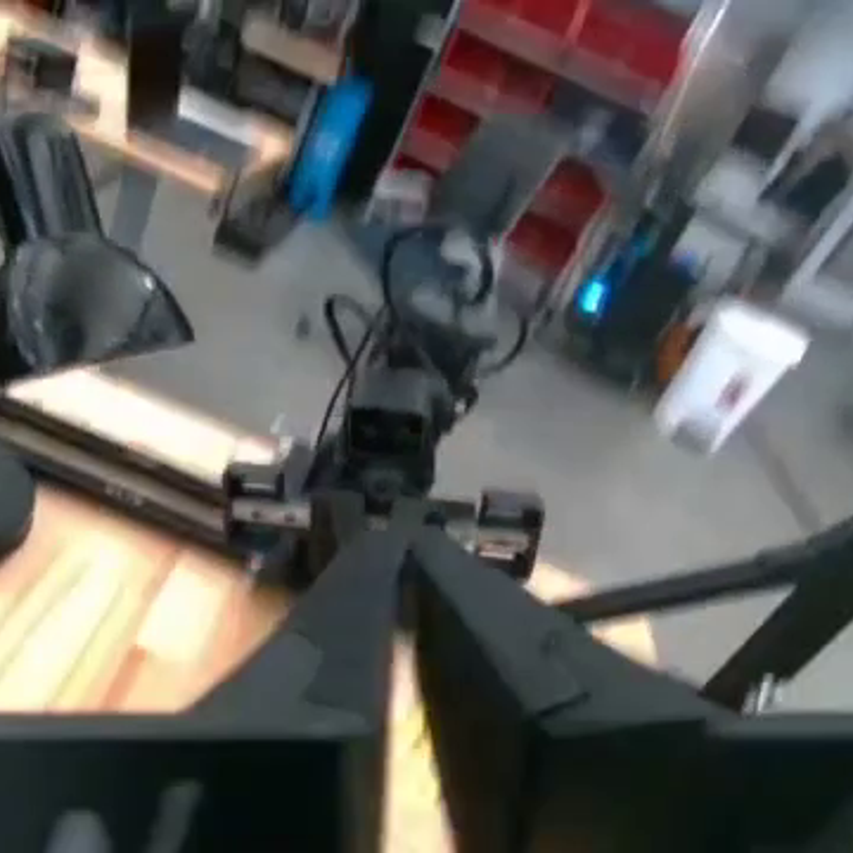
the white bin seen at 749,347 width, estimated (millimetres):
388
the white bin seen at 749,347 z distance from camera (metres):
3.481
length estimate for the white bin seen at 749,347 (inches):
27.4
